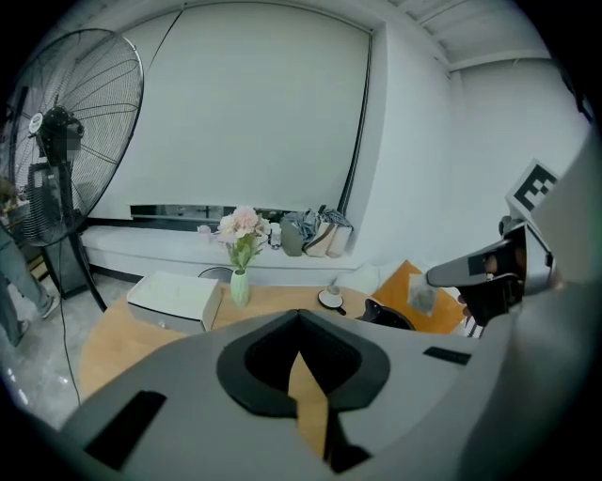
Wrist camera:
- How do pixel (275,125) and pixel (374,246) compare, which is closer to the camera?
- pixel (275,125)
- Estimate how far from the lens pixel (222,261) is.
- 862 millimeters
- Estimate the real-world distance between pixel (324,213) and pixel (334,193).
- 201 millimeters
- Can you tell how far pixel (334,193) is from the camera?
- 1117 millimeters
- How far off is pixel (367,186) from whoever took this picture?
- 910 millimeters
- So how far away from us is pixel (324,213) in this picture?
- 1099 millimeters
